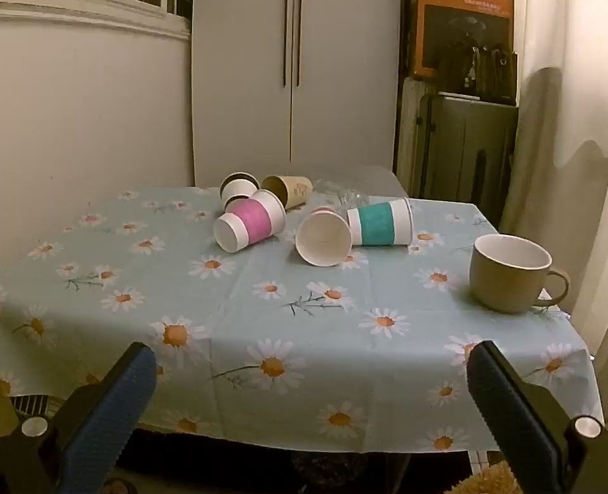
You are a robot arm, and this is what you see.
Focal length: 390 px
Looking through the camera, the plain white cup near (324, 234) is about 505 millimeters away.
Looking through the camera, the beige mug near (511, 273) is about 374 millimeters away.
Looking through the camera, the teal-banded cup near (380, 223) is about 542 millimeters away.
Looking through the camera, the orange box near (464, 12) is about 1222 millimeters away.
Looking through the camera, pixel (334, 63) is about 1639 millimeters away.
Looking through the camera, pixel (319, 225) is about 501 millimeters away.
